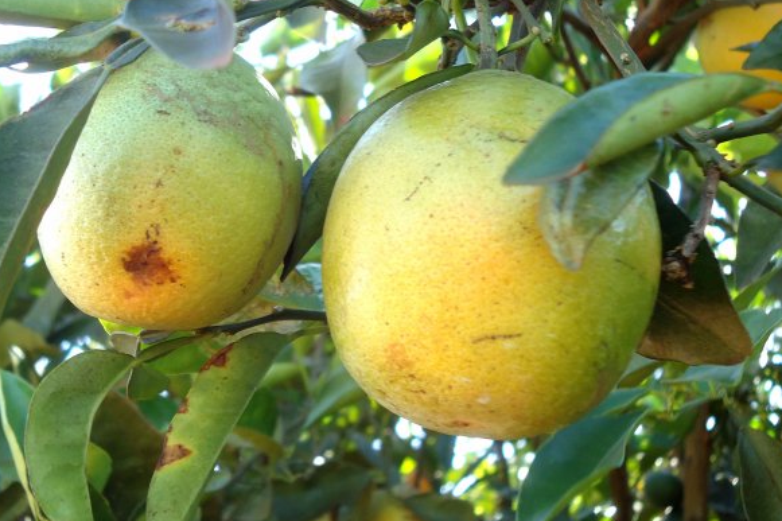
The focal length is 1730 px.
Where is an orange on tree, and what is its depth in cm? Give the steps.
Location: (477, 269)
Endpoints: (396, 105), (555, 428)
Size in the image = √((555 - 396)² + (428 - 105)²) = 360 px
Actual size ≈ 8.0 cm
Depth = focal length × actual size / size in the image = 1730 × 8.0 / 360 = 38.4 cm
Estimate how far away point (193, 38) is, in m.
0.36
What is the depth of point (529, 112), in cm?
39.8
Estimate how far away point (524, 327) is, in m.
0.37
